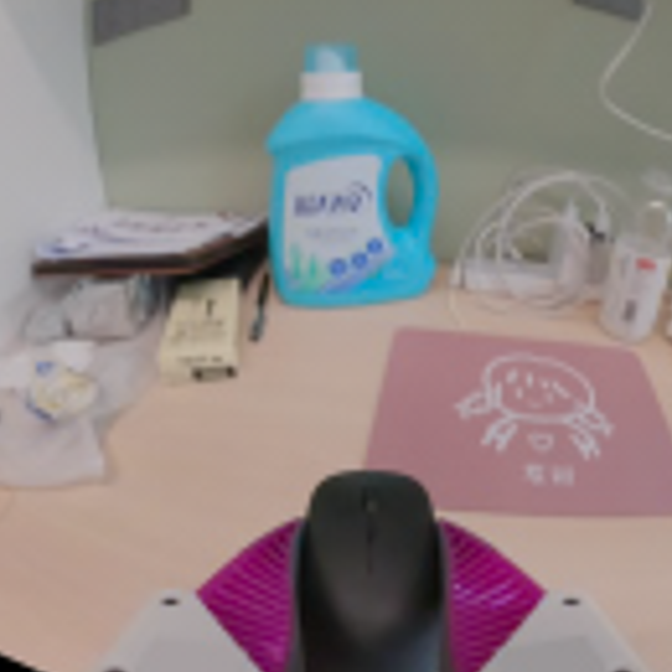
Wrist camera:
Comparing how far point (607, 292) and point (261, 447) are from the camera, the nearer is point (261, 447).
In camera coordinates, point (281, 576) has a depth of 10.6 centimeters.
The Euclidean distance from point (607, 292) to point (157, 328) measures 48.3 centimeters.
